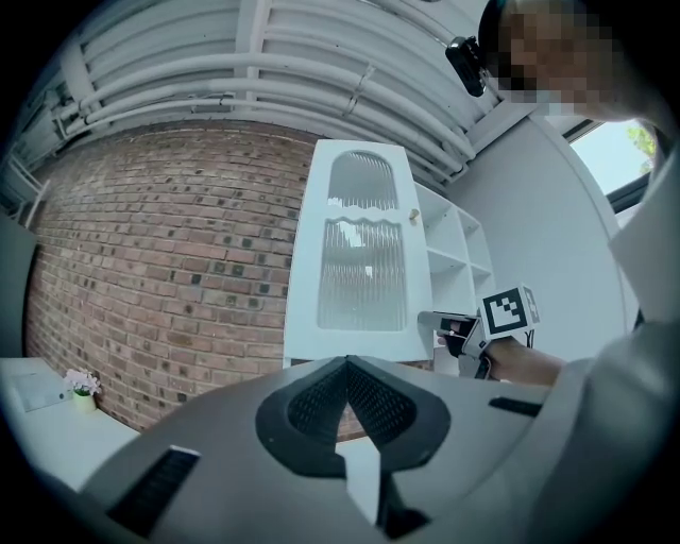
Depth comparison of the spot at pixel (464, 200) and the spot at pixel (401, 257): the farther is the spot at pixel (464, 200).
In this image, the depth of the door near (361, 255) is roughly 0.35 meters.
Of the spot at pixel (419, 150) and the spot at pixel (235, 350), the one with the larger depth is the spot at pixel (419, 150).
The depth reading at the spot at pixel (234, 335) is 0.49 meters.
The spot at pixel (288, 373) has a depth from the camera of 0.08 meters.
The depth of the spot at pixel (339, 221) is 0.37 meters.
